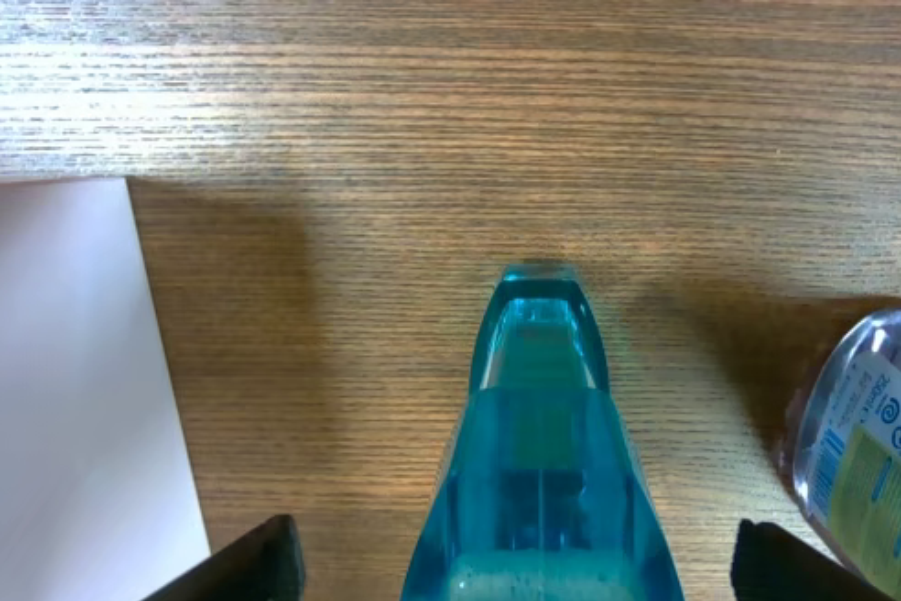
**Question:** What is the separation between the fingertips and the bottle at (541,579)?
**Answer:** 1.5 inches

